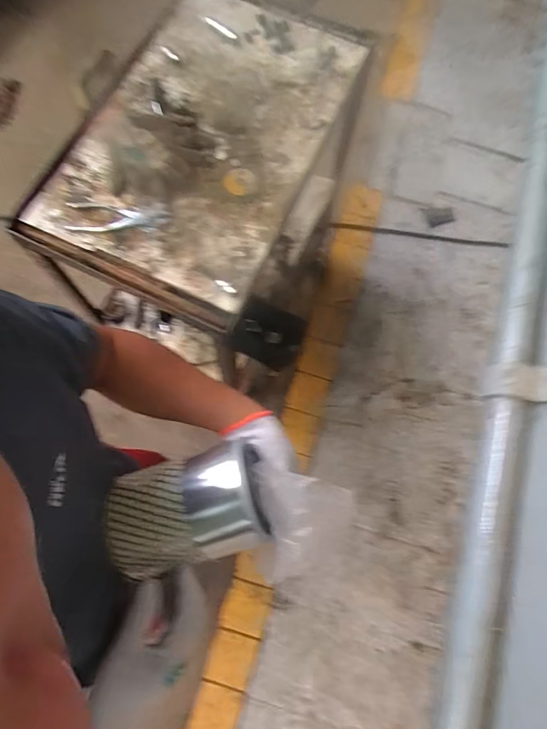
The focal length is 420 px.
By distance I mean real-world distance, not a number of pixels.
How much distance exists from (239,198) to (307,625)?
1.335 metres

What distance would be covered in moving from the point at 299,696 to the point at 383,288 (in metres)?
1.479

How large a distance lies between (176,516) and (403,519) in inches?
49.35

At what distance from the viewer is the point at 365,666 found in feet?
4.506

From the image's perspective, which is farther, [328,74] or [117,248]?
[328,74]

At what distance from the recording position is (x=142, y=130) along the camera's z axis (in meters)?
0.868

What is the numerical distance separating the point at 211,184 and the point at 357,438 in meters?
1.055

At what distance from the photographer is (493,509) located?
10.98 inches

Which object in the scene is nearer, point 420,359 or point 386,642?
point 386,642

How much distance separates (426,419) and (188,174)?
122.0cm

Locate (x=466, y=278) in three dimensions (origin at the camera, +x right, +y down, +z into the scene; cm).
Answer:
(79.5, -35.5, 173.2)

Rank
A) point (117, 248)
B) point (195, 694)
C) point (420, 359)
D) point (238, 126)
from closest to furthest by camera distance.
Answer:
point (117, 248) → point (238, 126) → point (195, 694) → point (420, 359)

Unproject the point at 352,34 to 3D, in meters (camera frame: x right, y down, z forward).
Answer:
(0.189, -0.790, 1.009)

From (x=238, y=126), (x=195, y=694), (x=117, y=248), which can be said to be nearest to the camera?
(x=117, y=248)

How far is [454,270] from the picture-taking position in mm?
1744

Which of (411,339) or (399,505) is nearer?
(399,505)

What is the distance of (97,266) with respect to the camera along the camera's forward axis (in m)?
0.807

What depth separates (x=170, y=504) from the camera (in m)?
0.457

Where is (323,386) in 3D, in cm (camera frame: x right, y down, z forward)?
(19.5, 8.4, 164.0)

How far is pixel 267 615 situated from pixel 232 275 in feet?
3.795

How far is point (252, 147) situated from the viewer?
904 millimetres

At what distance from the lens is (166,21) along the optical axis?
40.77 inches

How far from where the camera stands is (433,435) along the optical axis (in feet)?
5.218
